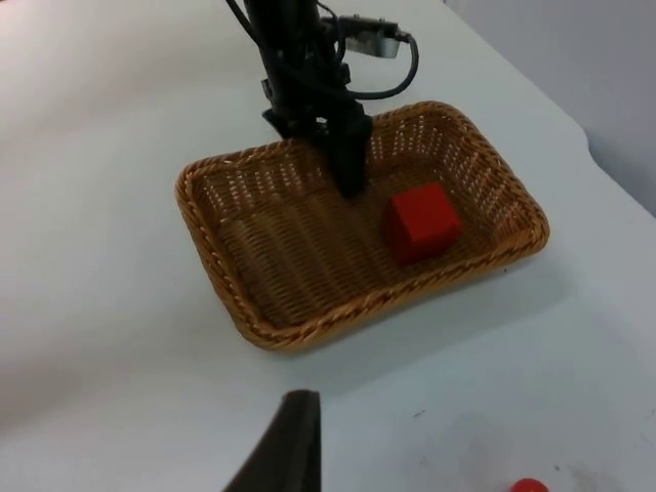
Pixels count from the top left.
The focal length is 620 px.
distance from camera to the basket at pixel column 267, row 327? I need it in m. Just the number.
0.472
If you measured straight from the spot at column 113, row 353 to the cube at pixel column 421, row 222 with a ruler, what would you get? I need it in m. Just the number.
0.278
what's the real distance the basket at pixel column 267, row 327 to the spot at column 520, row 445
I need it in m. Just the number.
0.225
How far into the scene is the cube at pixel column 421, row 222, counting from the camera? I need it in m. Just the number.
0.538
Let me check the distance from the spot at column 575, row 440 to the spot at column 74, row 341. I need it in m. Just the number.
0.414
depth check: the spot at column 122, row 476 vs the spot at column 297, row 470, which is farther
spot at column 122, row 476
